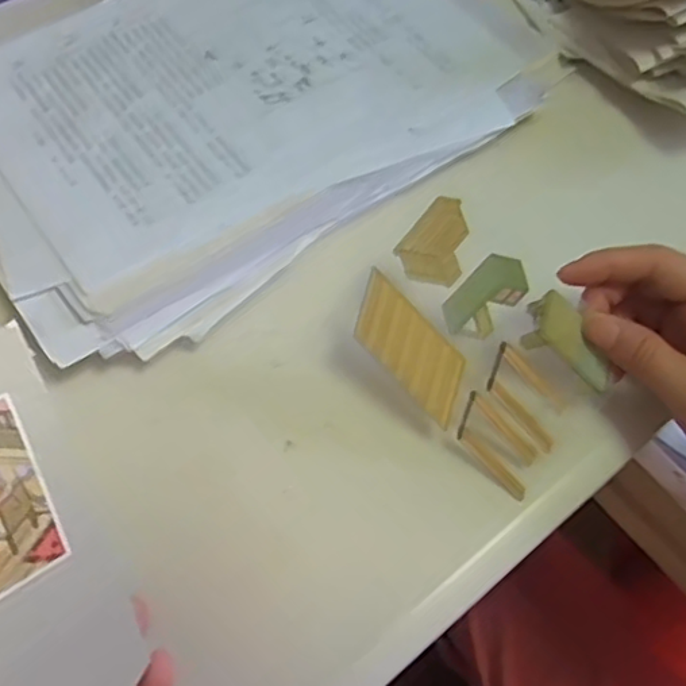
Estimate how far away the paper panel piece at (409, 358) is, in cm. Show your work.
Edges: (373, 268), (446, 429)
Physical span ≈ 7.7 cm
Apparent span = √((446 - 373)² + (429 - 268)²) = 177 px
Focal length ≈ 760 px
Depth = focal length × physical span / apparent span = 760 × 7.7 / 177 = 33.1 cm
